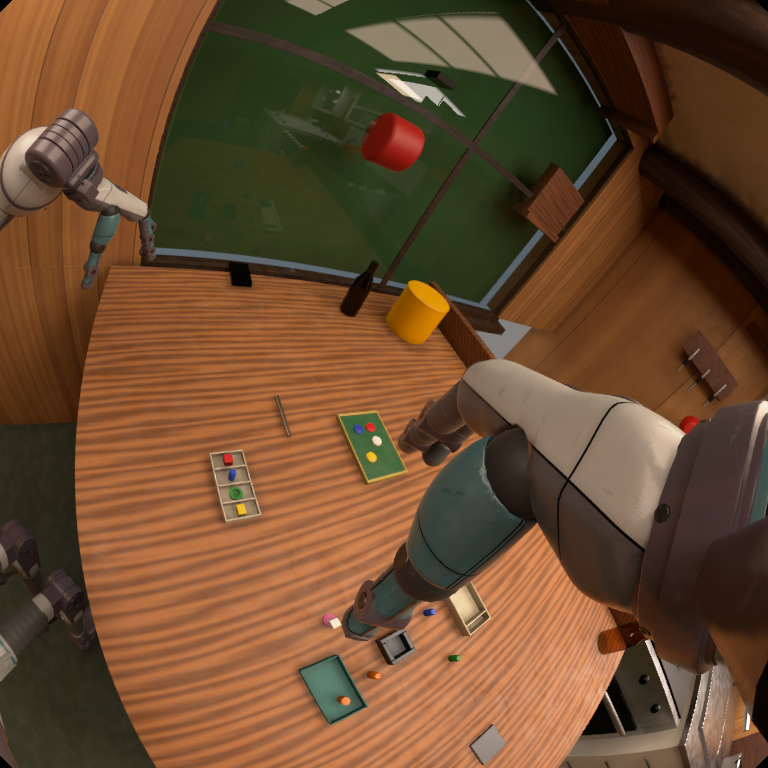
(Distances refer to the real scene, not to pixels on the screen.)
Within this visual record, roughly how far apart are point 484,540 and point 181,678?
0.559 metres

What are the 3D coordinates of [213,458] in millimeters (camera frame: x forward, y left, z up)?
(561, 335, -146)

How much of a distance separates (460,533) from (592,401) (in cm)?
5.6

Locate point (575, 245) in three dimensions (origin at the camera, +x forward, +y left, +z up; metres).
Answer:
(1.710, -1.249, 0.903)

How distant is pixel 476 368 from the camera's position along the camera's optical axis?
14.5 cm

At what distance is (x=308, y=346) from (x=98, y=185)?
704 mm

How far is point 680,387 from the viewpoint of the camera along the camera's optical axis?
1.758 m

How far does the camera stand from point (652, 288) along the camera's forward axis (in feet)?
6.194

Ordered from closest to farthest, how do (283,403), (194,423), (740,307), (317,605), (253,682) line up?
(253,682) < (317,605) < (194,423) < (283,403) < (740,307)

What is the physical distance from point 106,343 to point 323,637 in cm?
78.6

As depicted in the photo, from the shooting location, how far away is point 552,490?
70 millimetres

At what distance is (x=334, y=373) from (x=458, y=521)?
827 millimetres

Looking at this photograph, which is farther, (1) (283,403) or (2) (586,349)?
(2) (586,349)

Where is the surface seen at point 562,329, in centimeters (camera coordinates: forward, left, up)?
(258.2, -161.5, 49.3)

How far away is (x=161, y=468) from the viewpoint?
490mm

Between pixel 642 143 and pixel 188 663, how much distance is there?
275.7cm

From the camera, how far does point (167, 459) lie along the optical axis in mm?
508

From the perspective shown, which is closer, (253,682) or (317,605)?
(253,682)

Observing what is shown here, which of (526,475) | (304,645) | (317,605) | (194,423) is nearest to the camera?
(526,475)

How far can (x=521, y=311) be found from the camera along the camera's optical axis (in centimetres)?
210.6

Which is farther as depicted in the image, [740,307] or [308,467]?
[740,307]

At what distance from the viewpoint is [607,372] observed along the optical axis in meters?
2.268

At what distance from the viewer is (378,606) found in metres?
0.122
